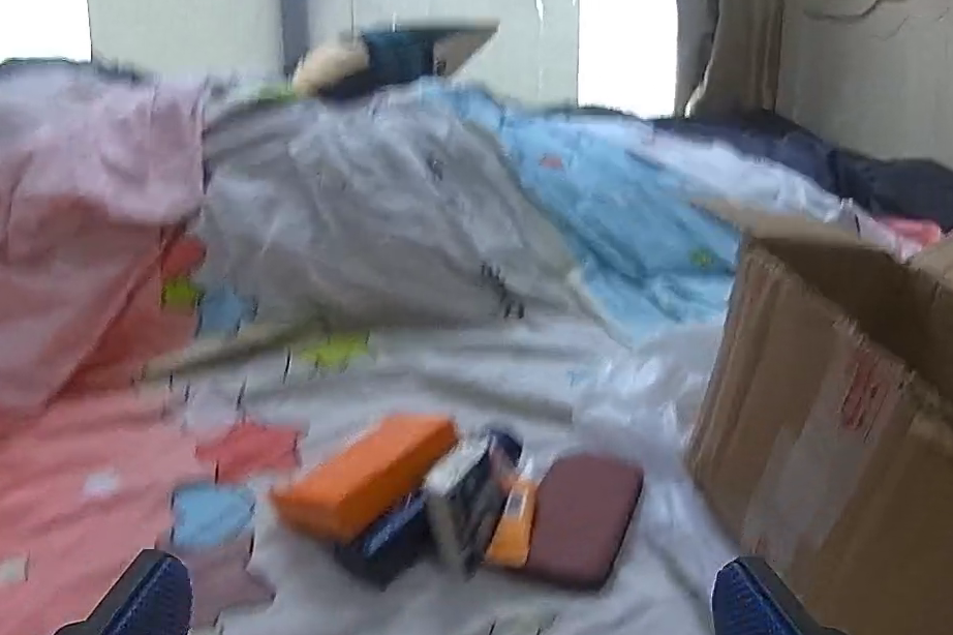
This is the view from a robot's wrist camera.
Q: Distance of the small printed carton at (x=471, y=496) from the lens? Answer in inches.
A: 13in
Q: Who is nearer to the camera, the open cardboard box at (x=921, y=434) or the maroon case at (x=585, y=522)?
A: the open cardboard box
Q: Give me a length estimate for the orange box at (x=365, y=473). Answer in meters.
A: 0.12m
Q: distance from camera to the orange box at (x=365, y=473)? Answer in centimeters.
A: 35cm
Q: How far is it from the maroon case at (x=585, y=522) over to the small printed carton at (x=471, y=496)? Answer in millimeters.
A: 75mm
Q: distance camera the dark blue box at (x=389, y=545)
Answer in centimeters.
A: 33cm
